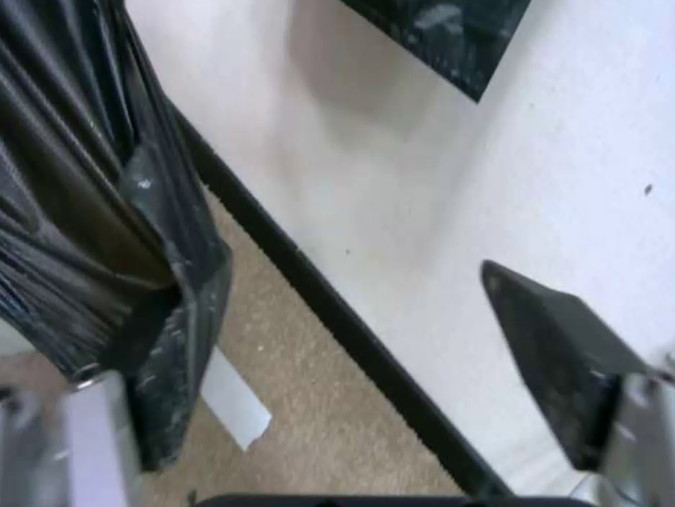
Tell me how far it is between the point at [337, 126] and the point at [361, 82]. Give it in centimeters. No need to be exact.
6 cm

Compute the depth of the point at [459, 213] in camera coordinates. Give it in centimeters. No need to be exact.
42 cm

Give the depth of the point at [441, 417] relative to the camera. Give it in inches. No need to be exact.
21 in

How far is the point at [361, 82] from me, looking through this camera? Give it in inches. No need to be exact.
17 in

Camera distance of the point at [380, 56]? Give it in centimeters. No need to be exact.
42 cm

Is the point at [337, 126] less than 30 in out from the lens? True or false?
true

